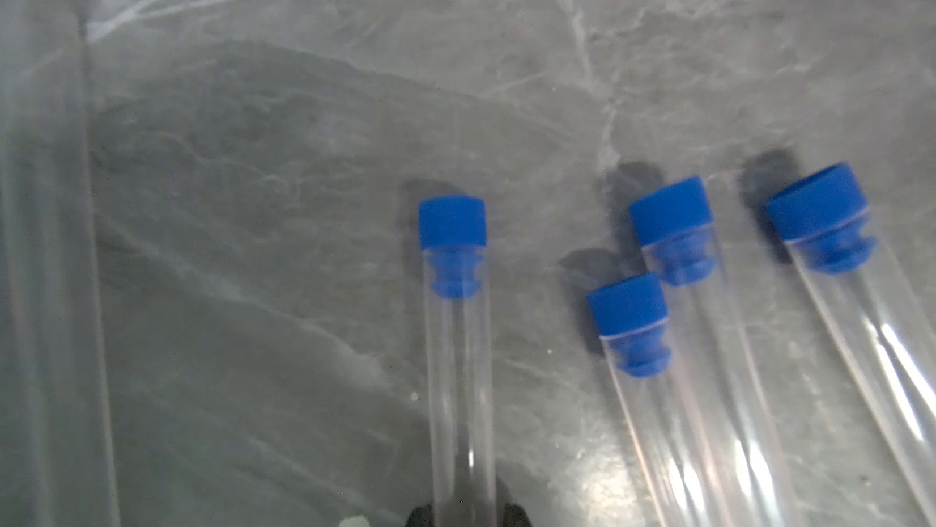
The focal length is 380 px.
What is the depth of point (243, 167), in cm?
8.6
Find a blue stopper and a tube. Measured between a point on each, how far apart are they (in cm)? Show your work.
Blue stopper: pixel (629, 310), depth ~ 8.1 cm
Tube: pixel (849, 269), depth ~ 8.0 cm
Offset in the image plane ~ 4.6 cm
Depth offset = 8.1 - 8.0 = 0.1 cm
Total distance = sqrt(offset in the image plane**2 + depth offset**2) = sqrt(4.6**2 + 0.1**2) = 4.6 cm
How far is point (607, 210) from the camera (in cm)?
8.3
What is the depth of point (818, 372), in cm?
8.3
